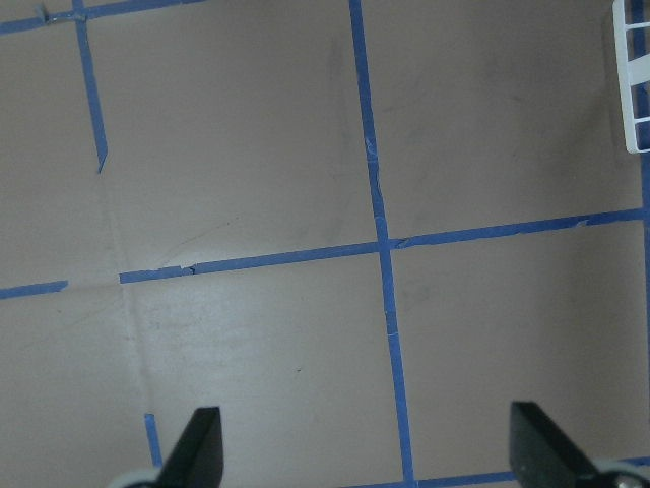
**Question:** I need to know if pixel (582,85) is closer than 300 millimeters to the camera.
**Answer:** nope

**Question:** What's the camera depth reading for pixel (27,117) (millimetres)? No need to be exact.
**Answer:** 430 millimeters

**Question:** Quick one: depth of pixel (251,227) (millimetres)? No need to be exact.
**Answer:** 436 millimeters

